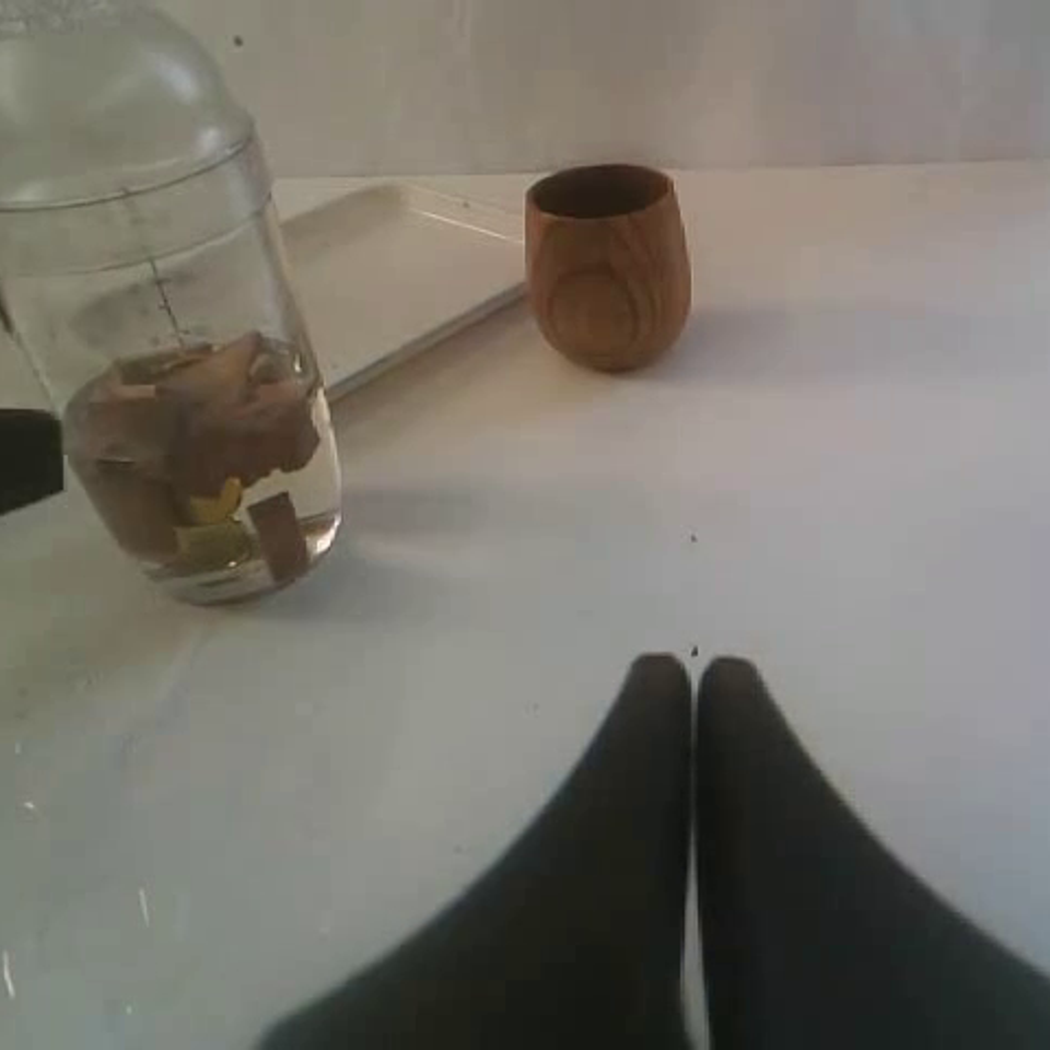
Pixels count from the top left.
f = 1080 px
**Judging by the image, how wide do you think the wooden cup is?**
6.8 centimetres.

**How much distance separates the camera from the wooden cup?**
43.4 centimetres.

